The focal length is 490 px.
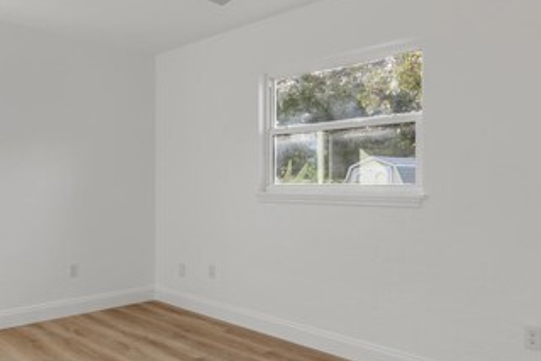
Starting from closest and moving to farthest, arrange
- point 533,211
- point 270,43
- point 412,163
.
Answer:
point 533,211 → point 412,163 → point 270,43

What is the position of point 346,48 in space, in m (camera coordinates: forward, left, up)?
(3.40, -0.51, 0.90)

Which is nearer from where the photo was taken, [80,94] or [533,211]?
[533,211]

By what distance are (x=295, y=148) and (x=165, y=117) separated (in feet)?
5.41

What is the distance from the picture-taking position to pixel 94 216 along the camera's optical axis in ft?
14.6

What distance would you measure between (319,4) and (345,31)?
1.07ft

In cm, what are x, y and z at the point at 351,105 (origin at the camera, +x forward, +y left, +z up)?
(348, -56, 52)

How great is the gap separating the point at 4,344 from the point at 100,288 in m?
1.12

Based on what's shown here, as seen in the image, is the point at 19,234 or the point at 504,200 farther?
the point at 19,234

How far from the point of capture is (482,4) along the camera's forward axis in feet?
9.19

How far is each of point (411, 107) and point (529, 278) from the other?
1198mm

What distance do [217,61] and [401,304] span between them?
254 centimetres

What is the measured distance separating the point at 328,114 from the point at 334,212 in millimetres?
738

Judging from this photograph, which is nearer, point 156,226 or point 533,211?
point 533,211

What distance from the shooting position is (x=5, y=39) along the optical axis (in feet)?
12.6

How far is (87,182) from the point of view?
4.40m

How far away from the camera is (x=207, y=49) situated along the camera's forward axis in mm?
4417

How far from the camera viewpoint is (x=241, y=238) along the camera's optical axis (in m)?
4.08

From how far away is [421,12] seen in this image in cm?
304

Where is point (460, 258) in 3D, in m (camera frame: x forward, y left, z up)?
(2.85, -1.07, -0.44)

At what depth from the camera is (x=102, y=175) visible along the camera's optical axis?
14.8 ft

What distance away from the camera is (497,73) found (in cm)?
275

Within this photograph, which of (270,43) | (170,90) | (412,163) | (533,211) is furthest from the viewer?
(170,90)
